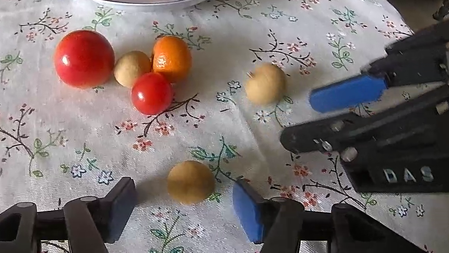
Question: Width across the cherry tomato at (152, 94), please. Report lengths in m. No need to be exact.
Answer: 0.03 meters

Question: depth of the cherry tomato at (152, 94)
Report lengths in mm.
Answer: 179 millimeters

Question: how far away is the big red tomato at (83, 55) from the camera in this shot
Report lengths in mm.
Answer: 179 millimeters

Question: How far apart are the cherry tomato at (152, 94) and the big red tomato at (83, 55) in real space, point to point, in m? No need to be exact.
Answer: 0.05 meters

